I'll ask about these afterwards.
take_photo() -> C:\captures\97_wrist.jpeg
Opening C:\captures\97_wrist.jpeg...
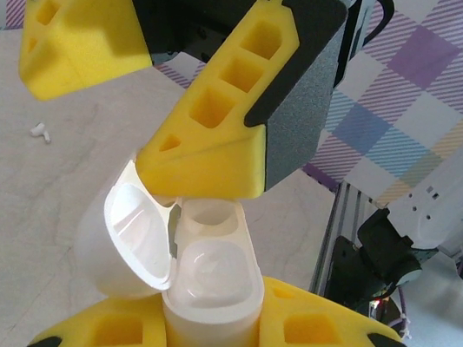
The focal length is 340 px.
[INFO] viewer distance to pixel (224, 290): 6.9 cm
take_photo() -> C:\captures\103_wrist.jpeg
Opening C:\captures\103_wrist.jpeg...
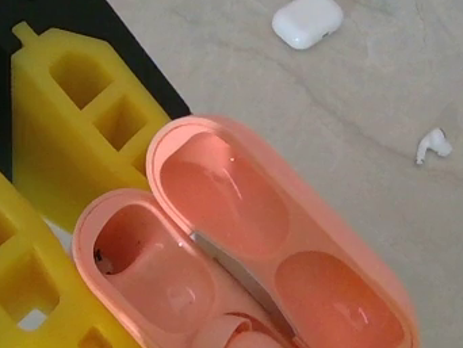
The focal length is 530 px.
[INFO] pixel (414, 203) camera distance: 39.3 cm
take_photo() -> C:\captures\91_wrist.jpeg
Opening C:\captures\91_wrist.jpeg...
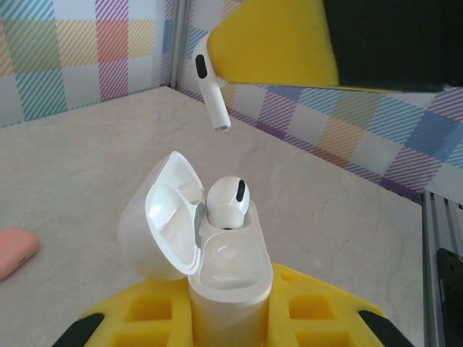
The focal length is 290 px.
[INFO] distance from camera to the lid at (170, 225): 7.3 cm
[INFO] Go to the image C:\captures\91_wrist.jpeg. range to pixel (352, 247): 44.3 cm
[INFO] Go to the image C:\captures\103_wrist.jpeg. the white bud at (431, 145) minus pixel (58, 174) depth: 29.6 cm
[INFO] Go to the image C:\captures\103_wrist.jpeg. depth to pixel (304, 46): 45.7 cm
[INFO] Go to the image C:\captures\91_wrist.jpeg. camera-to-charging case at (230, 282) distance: 6.7 cm
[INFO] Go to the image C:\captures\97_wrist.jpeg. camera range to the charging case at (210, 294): 6.8 cm
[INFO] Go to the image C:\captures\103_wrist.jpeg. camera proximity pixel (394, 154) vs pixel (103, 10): Pixel (103, 10)
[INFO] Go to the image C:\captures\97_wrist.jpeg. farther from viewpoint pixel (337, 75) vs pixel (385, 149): Pixel (385, 149)
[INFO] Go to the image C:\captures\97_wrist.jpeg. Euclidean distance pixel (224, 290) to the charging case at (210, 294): 0.3 cm
